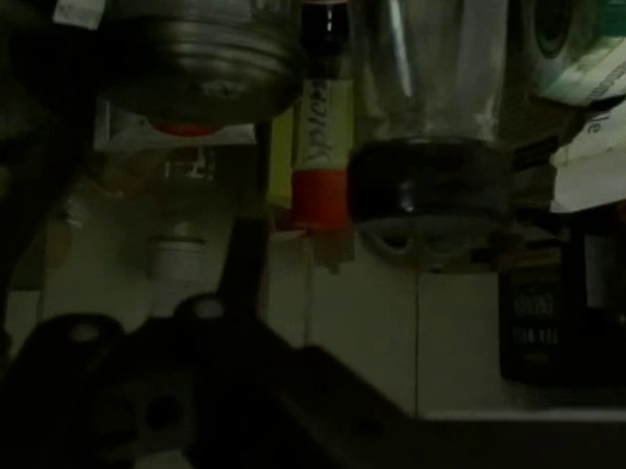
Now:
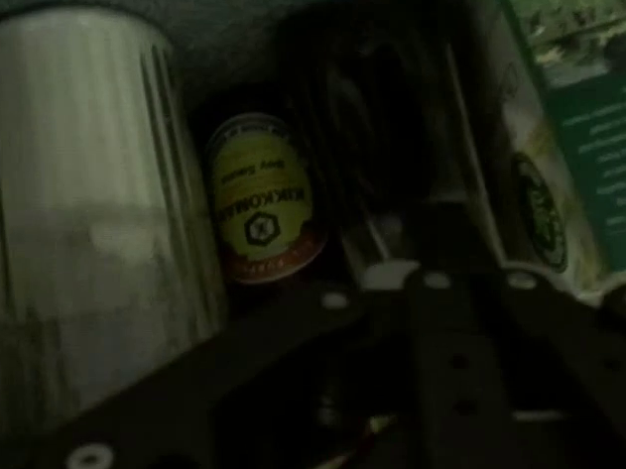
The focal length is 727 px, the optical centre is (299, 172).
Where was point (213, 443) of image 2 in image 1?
on the gripper
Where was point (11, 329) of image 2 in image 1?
out of view
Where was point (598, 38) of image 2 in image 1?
out of view
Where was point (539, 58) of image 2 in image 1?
out of view
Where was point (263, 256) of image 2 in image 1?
out of view
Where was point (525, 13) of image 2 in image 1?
out of view
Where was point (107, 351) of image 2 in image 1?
out of view
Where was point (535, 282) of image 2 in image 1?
on the gripper
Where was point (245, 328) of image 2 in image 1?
on the gripper
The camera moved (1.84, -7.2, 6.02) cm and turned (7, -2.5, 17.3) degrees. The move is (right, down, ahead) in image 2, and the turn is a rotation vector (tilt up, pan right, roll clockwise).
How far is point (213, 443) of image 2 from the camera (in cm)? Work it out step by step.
Same point in image 1: it moves with the camera, so can't triangulate
Depth: about 9.2 cm
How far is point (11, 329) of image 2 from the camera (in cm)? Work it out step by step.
Same point in image 1: out of view, so can't triangulate
Depth: about 18.3 cm
